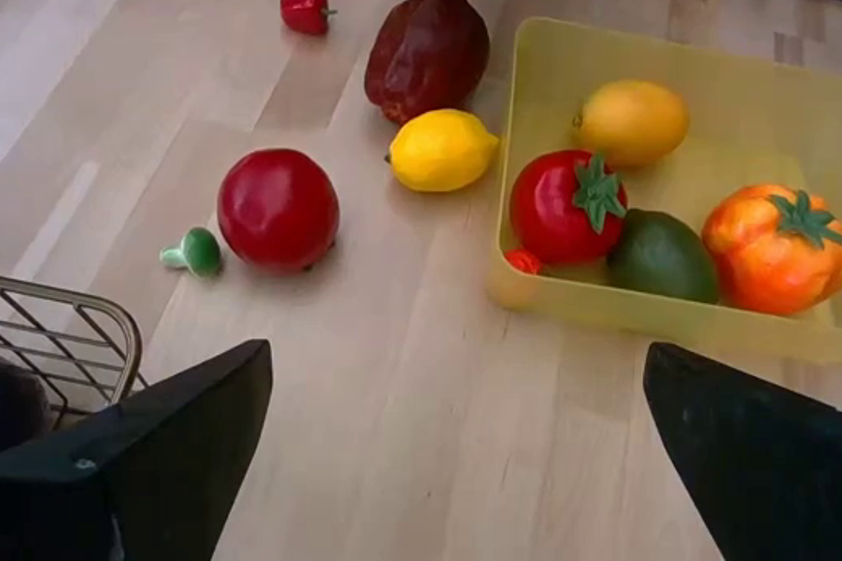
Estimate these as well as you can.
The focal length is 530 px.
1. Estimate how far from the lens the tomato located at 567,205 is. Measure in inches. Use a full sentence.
Along the camera's viewing axis, the tomato located at 567,205 is 11.4 in out.
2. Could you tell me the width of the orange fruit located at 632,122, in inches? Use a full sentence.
The width across the orange fruit located at 632,122 works out to 2.8 in.
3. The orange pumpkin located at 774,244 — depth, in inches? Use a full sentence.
The orange pumpkin located at 774,244 sits 11.7 in from the camera.
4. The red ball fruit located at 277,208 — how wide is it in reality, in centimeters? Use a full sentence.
A gripper closing on the red ball fruit located at 277,208 needs an opening of about 6.7 cm.
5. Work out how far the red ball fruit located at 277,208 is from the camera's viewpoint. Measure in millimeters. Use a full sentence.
The camera sees the red ball fruit located at 277,208 at a depth of 282 mm.
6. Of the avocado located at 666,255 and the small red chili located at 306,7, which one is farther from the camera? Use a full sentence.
Of the small red chili located at 306,7 and the avocado located at 666,255, the more remote from the camera is the small red chili.
